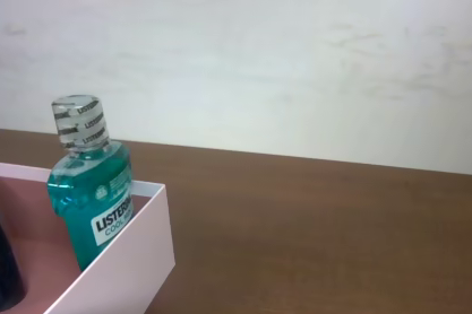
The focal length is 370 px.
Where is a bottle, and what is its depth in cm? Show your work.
Location: (91, 175)
Edges: (47, 183), (130, 180)
Size in pixels = sqrt((130 - 47)^2 + (183 - 180)^2) = 83 px
Actual size: about 5.8 cm
Depth = focal length * actual size / size in pixels = 370 * 5.8 / 83 = 25.9 cm
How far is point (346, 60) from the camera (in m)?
0.542
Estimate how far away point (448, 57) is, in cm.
51.8
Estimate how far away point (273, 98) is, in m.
0.586
